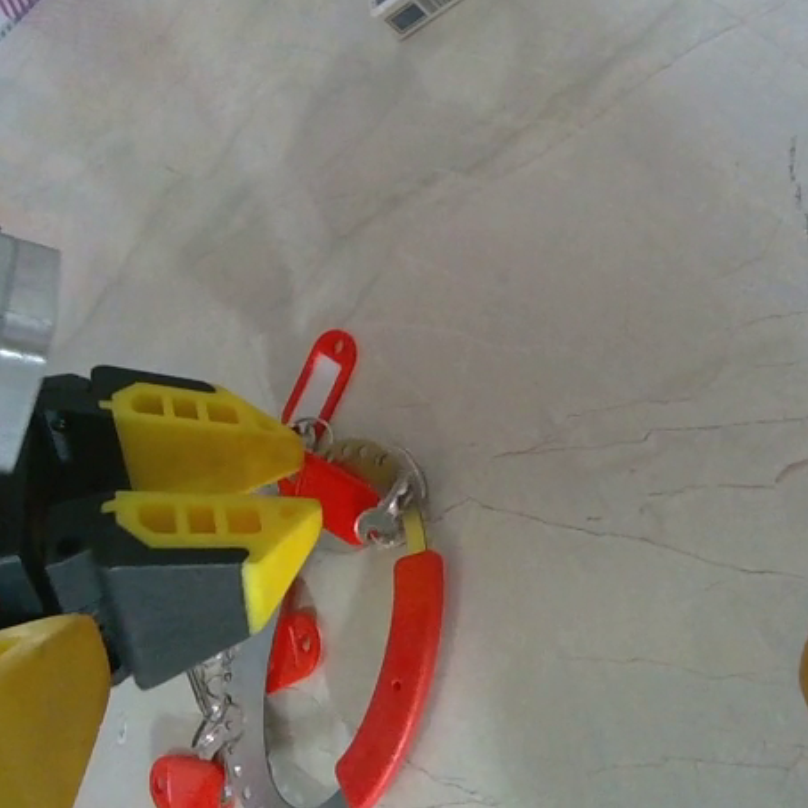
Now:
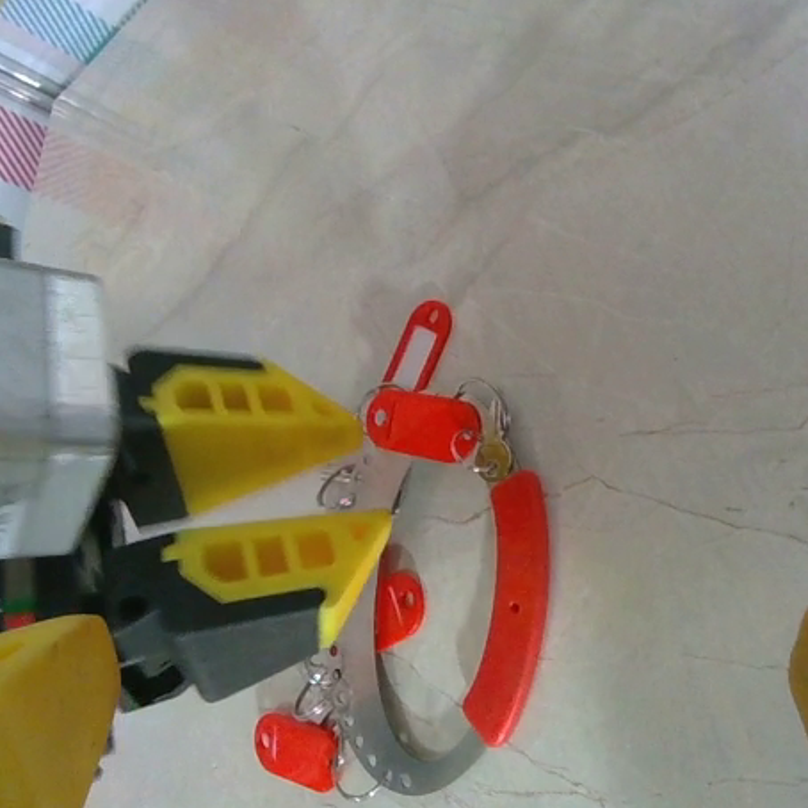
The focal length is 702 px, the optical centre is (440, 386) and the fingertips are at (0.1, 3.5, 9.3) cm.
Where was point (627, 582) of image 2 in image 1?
[506, 595]
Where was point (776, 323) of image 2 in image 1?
[619, 345]
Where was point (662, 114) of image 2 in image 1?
[512, 156]
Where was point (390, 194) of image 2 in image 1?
[266, 233]
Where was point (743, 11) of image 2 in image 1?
[575, 62]
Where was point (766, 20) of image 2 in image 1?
[594, 71]
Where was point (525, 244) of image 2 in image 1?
[396, 280]
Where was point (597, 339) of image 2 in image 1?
[466, 367]
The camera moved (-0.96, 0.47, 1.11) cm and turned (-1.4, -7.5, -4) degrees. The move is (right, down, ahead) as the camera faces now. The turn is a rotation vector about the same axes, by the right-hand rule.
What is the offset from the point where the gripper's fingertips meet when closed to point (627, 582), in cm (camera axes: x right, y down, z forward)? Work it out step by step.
In image 1: (506, 595)
Lens distortion: small
Corrected for the turn = (506, 595) rotated by (1.4, 7.5, 4) degrees = (585, 588)
Disparity in x = 585 - 627 = -42 px
Pixels from centre = 585 - 440 = 145 px
Depth = (focal length × move right - pixels from centre × move ahead) / disparity = (702 × (-0.96) - 145 × 1.11) / (-42) = (-673.92 - 160.95) / (-42) = -834.87 / (-42) = 19.9 cm
Right of the camera = (x - centre x) × depth / focal length = (627 - 440) × 19.9 / 702 = 5.3 cm
Down from the camera = (y - centre y) × depth / focal length = (582 - 386) × 19.9 / 702 = 5.6 cm
Offset = (right, down, depth) - fingertips = (5.3, 5.6, 19.9) - (0.1, 3.5, 9.3) = (5.2, 2.1, 10.6) cm
Would the fingertips close on that exact spot? no
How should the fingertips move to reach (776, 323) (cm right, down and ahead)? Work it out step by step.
In image 1: (619, 345)
Lens distortion: small
Corrected for the turn = (619, 345) rotated by (1.4, 7.5, 4) degrees = (724, 342)
Disparity in x = 724 - 776 = -52 px
Pixels from centre = 724 - 440 = 284 px
Depth = (focal length × move right - pixels from centre × move ahead) / disparity = (702 × (-0.96) - 284 × 1.11) / (-52) = (-673.92 - 315.24) / (-52) = -989.16 / (-52) = 19.0 cm
Right of the camera = (x - centre x) × depth / focal length = (776 - 440) × 19.0 / 702 = 9.1 cm
Down from the camera = (y - centre y) × depth / focal length = (323 - 386) × 19.0 / 702 = -1.7 cm
Offset = (right, down, depth) - fingertips = (9.1, -1.7, 19.0) - (0.1, 3.5, 9.3) = (9.0, -5.2, 9.7) cm
Would the fingertips close on that exact spot? no
